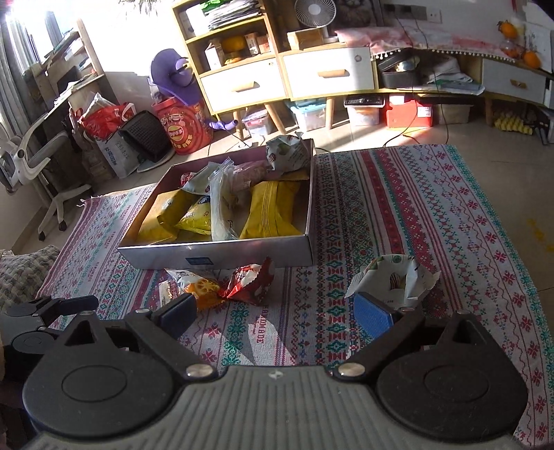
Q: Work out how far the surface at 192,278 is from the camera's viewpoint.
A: 24.3 centimetres
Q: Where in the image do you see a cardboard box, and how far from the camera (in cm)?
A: 222,254, 25.9 centimetres
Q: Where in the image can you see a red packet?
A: 249,280
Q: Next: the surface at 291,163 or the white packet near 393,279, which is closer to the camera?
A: the white packet near 393,279
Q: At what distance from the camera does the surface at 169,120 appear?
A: 117.9 centimetres
